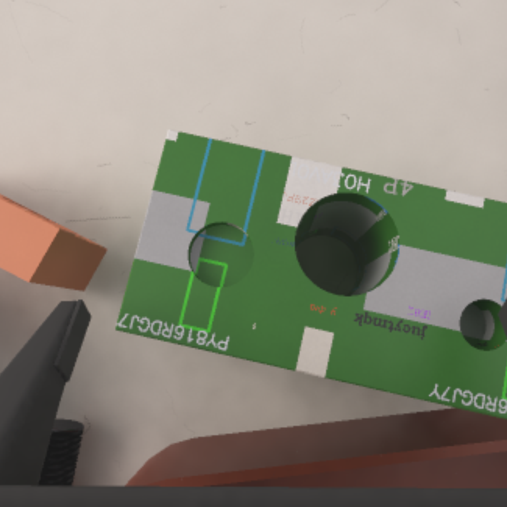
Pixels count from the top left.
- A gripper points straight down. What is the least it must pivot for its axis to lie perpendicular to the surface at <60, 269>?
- 90°
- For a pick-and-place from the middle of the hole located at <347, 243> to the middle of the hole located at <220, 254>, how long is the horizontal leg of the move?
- 36 mm
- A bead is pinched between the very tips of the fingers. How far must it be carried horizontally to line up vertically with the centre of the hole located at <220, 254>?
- 25 mm
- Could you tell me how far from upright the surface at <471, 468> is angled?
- 90°
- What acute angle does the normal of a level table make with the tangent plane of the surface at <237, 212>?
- 90°
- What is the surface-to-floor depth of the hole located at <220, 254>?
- 4 mm
